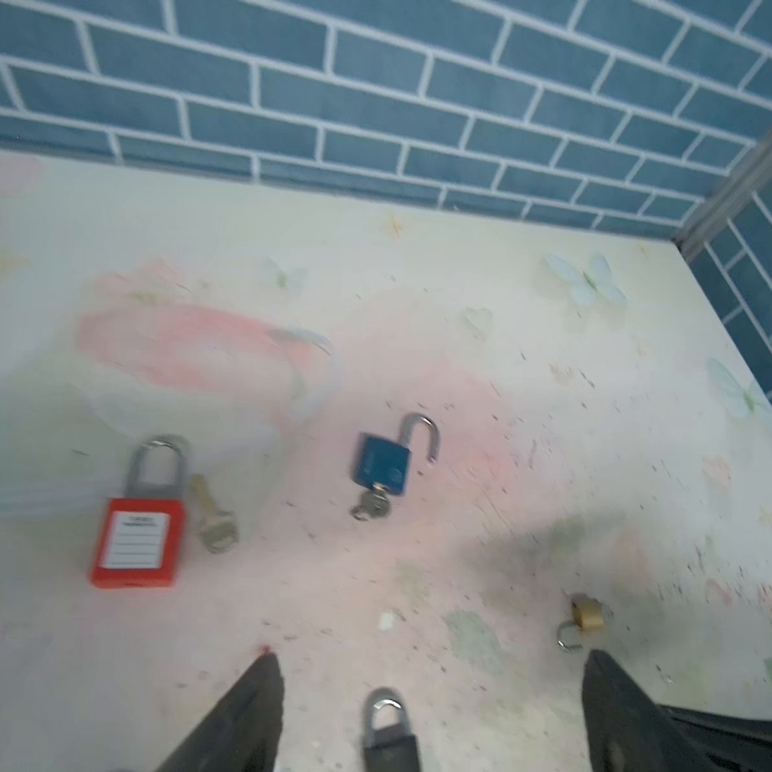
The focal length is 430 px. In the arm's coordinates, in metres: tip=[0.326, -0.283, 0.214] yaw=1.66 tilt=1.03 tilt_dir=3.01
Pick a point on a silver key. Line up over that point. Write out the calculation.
Silver key: pixel (374, 505)
Where the gripper would land: (306, 688)
Gap right in the picture ≈ 0.033 m
Gap up in the picture ≈ 0.109 m
Picture right, in the arm's axes = (cos(yaw), sin(yaw)) = (cos(1.66), sin(1.66)) = (-0.089, 0.996)
Picture up, in the arm's axes = (-sin(yaw), cos(yaw)) = (-0.996, -0.089)
Move = gap right × picture right + gap up × picture up = 0.033 × (-0.089, 0.996) + 0.109 × (-0.996, -0.089) = (-0.112, 0.023) m
New position = tip + move = (0.326, -0.283) + (-0.112, 0.023) = (0.214, -0.260) m
Length of the move = √((-0.112)² + 0.023²) = 0.114 m
Lined up before the move (within 0.02 m)? 0.114 ≥ 0.02, so no
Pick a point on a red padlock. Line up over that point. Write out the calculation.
Red padlock: pixel (146, 518)
Where the gripper would land: (306, 688)
Gap right in the picture ≈ -0.106 m
Gap up in the picture ≈ 0.082 m
Picture right, in the arm's axes = (cos(yaw), sin(yaw)) = (cos(1.66), sin(1.66)) = (-0.089, 0.996)
Picture up, in the arm's axes = (-sin(yaw), cos(yaw)) = (-0.996, -0.089)
Move = gap right × picture right + gap up × picture up = -0.106 × (-0.089, 0.996) + 0.082 × (-0.996, -0.089) = (-0.072, -0.113) m
New position = tip + move = (0.326, -0.283) + (-0.072, -0.113) = (0.254, -0.396) m
Length of the move = √((-0.072)² + (-0.113)²) = 0.134 m
Lined up before the move (within 0.02 m)? 0.134 ≥ 0.02, so no
